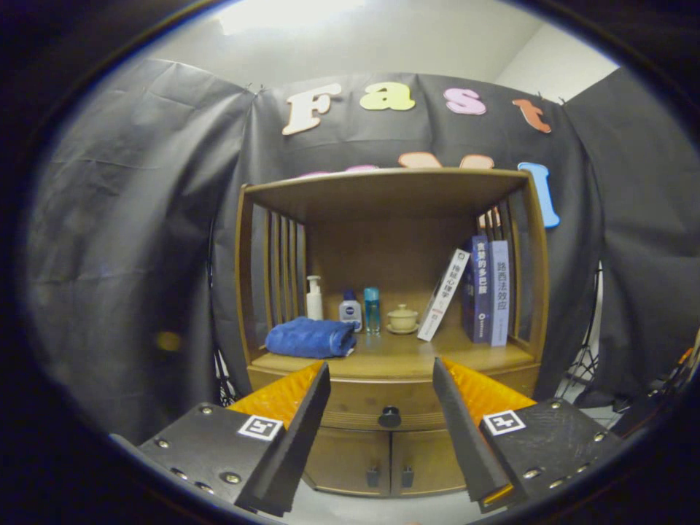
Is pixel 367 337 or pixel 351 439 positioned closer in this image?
pixel 351 439

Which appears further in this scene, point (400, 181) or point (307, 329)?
point (307, 329)

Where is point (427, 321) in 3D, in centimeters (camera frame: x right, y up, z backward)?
(17.5, -15.6, -50.9)

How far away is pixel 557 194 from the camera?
0.668m

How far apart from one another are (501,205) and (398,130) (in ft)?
1.986

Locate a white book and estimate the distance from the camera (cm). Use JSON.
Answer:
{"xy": [442, 294], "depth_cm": 50.4}

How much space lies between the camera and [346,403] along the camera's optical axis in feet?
1.095

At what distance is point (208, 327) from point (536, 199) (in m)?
1.027

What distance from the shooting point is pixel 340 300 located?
0.733 m

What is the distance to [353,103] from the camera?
88.9 cm

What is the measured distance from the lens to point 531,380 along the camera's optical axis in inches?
10.82

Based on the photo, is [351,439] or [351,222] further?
[351,222]

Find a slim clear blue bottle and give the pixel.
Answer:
[372, 309]

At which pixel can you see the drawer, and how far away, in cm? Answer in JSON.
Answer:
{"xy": [376, 405], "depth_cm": 32.4}

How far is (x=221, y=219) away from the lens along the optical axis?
80.2 centimetres

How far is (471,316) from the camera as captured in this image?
0.481 m

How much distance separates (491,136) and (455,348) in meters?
0.977

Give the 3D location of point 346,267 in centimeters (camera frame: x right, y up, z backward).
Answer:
(-1.1, -1.9, -73.6)

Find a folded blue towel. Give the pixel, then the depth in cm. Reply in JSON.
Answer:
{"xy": [310, 337], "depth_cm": 44.3}

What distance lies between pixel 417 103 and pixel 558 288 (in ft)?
3.586

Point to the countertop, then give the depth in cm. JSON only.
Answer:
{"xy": [398, 357], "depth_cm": 42.5}

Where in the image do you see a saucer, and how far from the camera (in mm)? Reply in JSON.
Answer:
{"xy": [410, 331], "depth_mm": 577}

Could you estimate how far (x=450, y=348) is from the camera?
434mm
